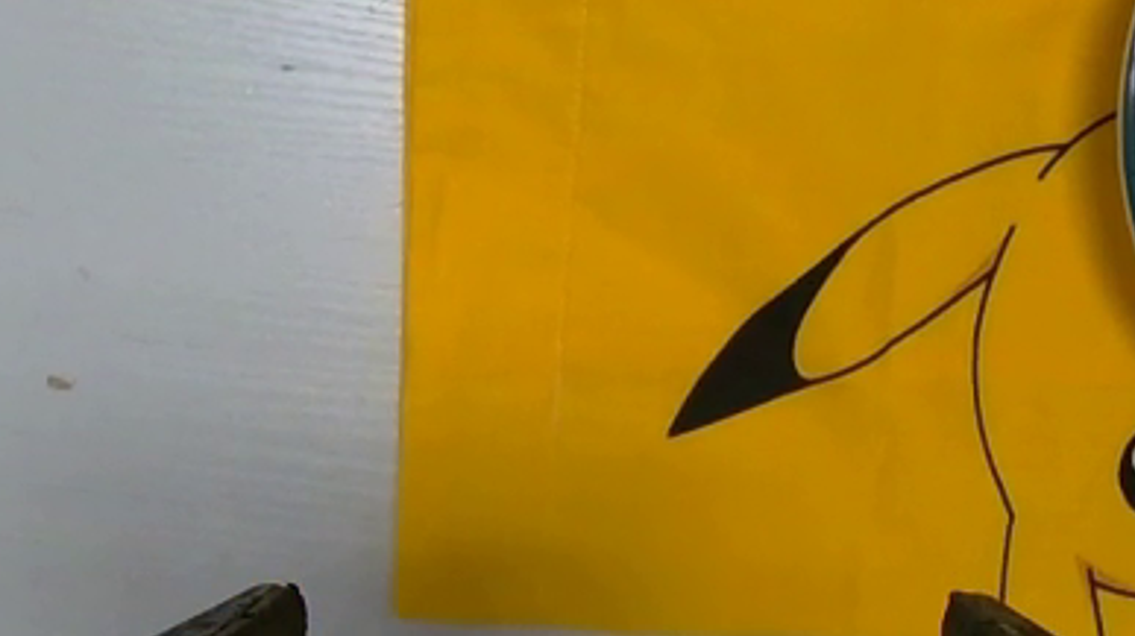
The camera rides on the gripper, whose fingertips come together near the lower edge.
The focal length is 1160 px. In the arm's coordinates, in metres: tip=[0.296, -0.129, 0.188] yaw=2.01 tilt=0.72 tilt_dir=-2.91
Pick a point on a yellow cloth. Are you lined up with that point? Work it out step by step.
Yellow cloth: at (722, 10)
Where the gripper would land if it went straight down: (535, 438)
Offset right in the image ≈ 0.050 m
Offset up in the image ≈ 0.112 m
Image right, in the arm's axes = (cos(yaw), sin(yaw)) = (cos(2.01), sin(2.01)) = (-0.425, 0.905)
Image up, in the arm's axes = (-sin(yaw), cos(yaw)) = (-0.905, -0.425)
Move = offset right × image right + offset up × image up = 0.050 × (-0.425, 0.905) + 0.112 × (-0.905, -0.425) = (-0.123, -0.002) m
Target = tip + move = (0.296, -0.129) + (-0.123, -0.002) = (0.173, -0.131) m
Distance to move = √((-0.123)² + (-0.002)²) = 0.123 m
Lined up (within 0.02 m)? 0.123 ≥ 0.02, so no
